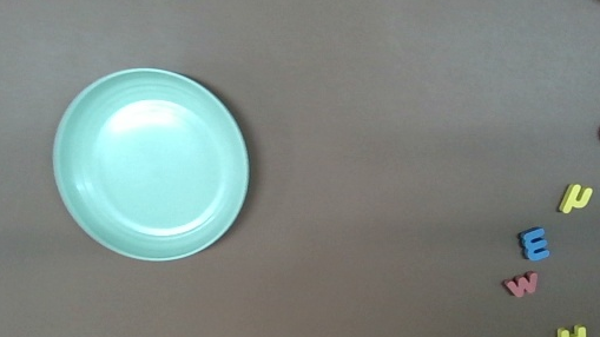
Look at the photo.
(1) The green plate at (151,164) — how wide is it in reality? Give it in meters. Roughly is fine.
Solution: 0.20m
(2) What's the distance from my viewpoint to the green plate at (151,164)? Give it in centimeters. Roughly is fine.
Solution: 49cm
